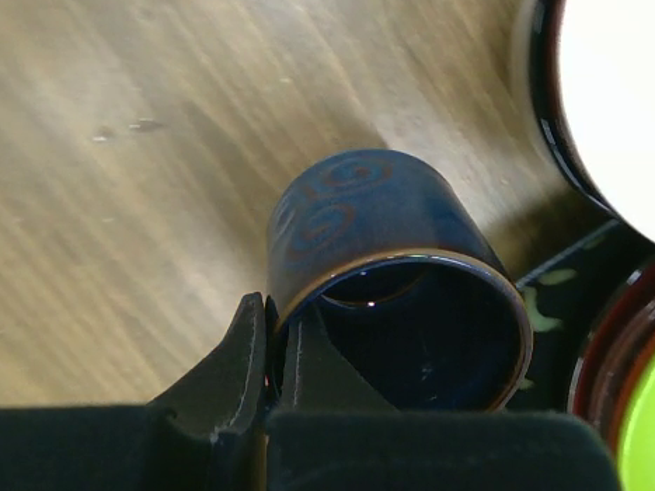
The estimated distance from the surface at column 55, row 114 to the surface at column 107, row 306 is 8 cm.
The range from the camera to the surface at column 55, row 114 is 20 cm.
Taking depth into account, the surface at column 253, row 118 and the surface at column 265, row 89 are 1 cm apart.
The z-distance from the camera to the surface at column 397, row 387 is 16 cm.
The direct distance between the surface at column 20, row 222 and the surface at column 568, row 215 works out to 22 cm.
